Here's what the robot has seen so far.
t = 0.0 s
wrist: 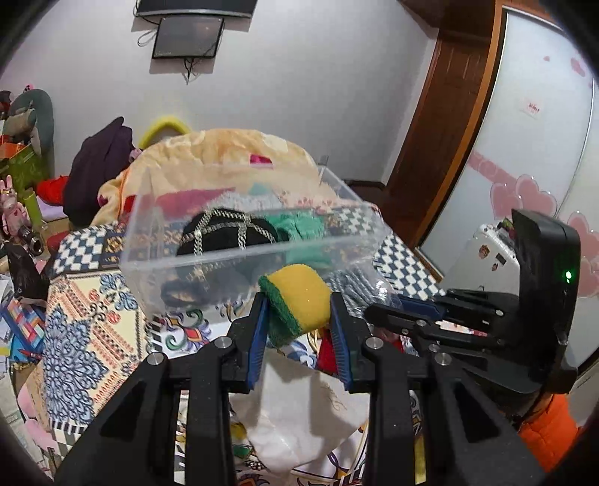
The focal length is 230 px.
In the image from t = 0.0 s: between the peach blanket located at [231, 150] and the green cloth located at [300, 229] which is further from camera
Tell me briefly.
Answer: Looks like the peach blanket.
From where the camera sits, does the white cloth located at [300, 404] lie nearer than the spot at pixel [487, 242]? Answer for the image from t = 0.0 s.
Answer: yes
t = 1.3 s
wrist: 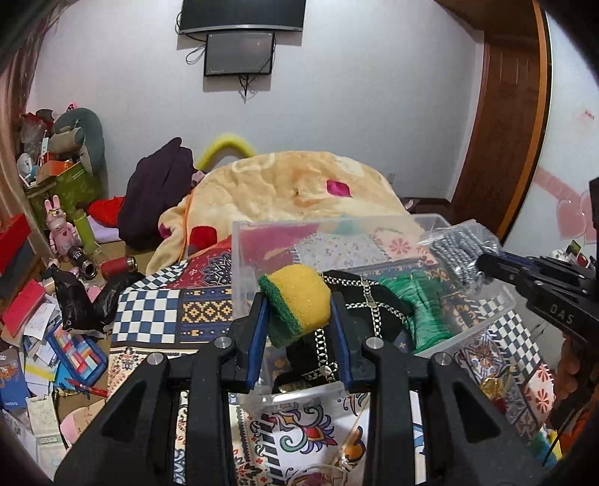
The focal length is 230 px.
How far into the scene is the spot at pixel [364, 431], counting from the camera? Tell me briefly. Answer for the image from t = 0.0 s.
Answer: Roughly 13.9 cm from the viewpoint.
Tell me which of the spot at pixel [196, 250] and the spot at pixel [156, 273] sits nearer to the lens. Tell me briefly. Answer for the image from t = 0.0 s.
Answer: The spot at pixel [156, 273].
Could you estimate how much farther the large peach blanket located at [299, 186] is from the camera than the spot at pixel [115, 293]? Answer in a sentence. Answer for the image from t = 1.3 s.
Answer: That's about 26.5 cm.
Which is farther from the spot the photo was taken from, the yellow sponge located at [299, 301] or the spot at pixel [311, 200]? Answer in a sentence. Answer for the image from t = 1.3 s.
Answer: The spot at pixel [311, 200] is farther.
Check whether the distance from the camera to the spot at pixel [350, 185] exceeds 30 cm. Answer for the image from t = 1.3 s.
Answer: yes
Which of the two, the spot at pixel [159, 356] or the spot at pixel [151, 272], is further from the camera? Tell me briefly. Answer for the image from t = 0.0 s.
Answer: Farther: the spot at pixel [151, 272]
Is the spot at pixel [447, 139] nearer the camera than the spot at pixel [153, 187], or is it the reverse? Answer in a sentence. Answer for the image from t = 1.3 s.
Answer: The spot at pixel [153, 187] is nearer the lens.
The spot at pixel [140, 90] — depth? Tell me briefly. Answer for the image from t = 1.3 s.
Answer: Maybe 92.8 cm.
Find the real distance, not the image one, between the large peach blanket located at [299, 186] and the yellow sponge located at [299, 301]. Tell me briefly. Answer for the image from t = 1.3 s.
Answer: Somewhere around 63.1 cm.
